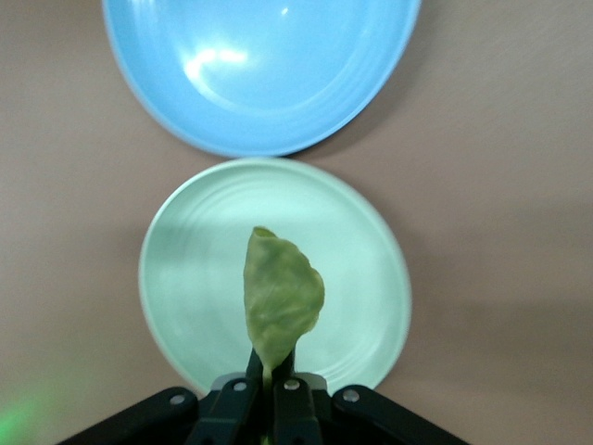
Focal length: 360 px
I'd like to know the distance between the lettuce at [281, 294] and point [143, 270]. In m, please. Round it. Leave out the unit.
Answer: 0.17
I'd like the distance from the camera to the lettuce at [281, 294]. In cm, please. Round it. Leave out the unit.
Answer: 14
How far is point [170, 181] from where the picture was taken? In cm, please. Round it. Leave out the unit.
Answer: 28
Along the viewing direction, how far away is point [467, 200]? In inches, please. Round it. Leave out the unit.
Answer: 9
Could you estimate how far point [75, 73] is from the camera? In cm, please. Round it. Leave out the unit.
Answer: 28
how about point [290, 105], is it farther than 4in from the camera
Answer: Yes.
